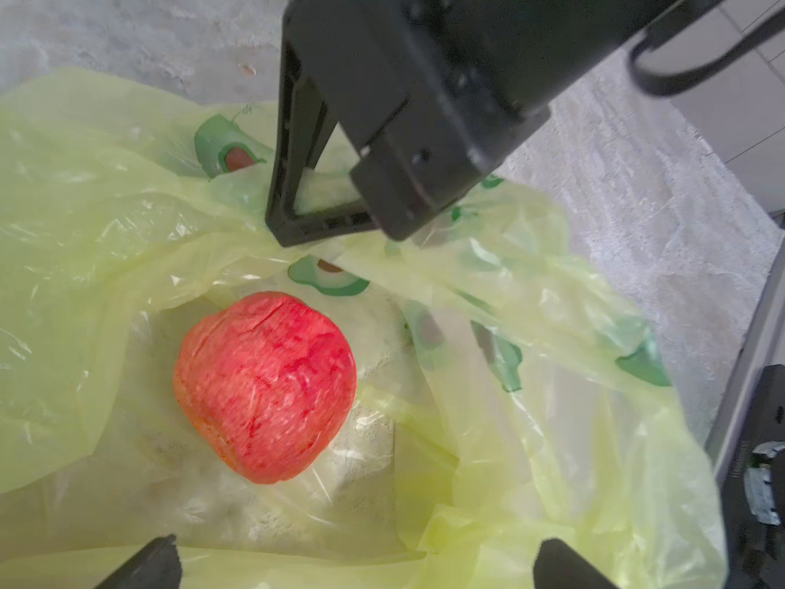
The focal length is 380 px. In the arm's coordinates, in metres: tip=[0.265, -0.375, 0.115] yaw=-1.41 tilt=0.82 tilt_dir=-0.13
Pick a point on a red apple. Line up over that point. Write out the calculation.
Red apple: at (265, 388)
Going straight down, the gripper lands at: (302, 506)
Error right in the image: about -0.023 m
Error up in the image: about 0.043 m
Image right, in the arm's axes = (cos(yaw), sin(yaw)) = (cos(-1.41), sin(-1.41)) = (0.160, -0.987)
Image up, in the arm's axes = (-sin(yaw), cos(yaw)) = (0.987, 0.160)
Move = error right * image right + error up * image up = -0.023 * (0.160, -0.987) + 0.043 * (0.987, 0.160) = (0.039, 0.030) m
Target = tip + move = (0.265, -0.375) + (0.039, 0.030) = (0.304, -0.345) m
Length of the move = sqrt(0.039^2 + 0.030^2) = 0.049 m
Already lined up (within 0.02 m)? 0.049 >= 0.02, so no
